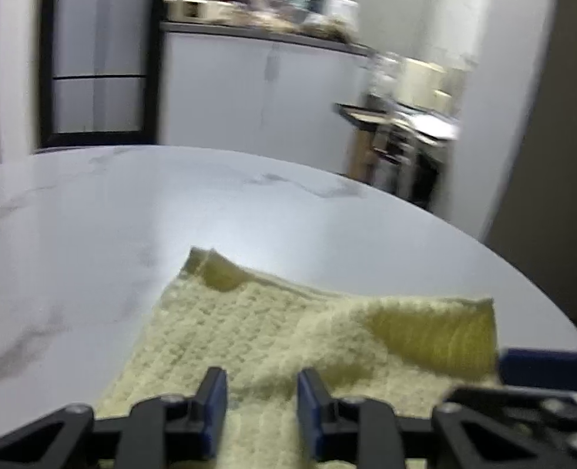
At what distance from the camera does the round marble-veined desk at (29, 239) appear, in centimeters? 23.9 cm
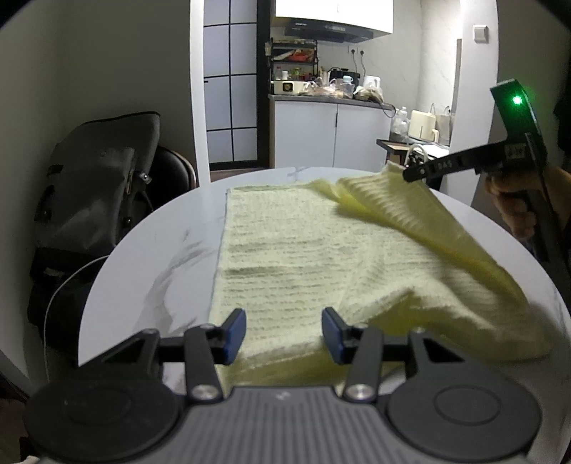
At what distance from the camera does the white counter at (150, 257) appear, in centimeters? 24.9 cm
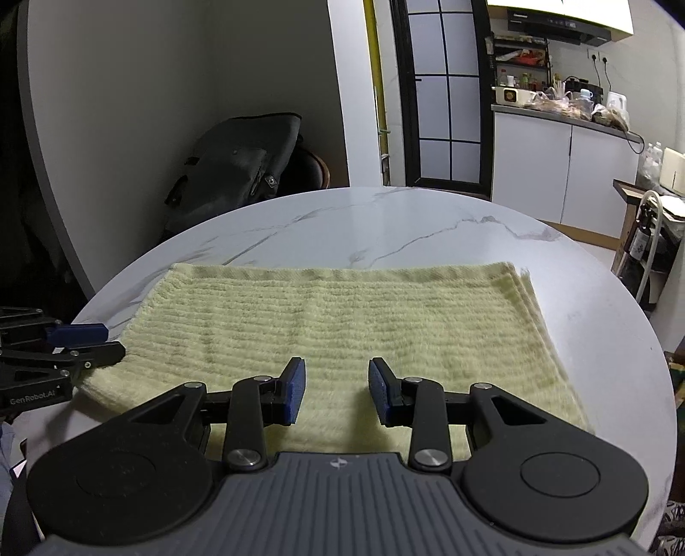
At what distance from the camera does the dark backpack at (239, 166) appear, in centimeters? 71.3 cm
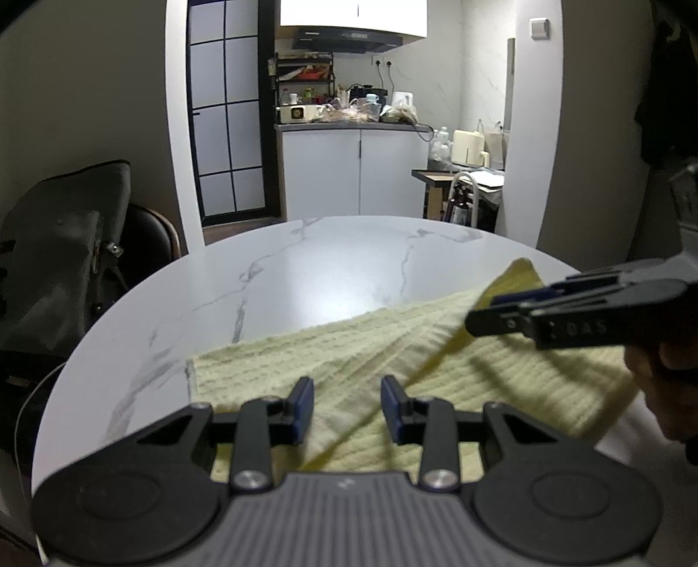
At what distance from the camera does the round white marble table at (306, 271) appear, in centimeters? 31.7 cm
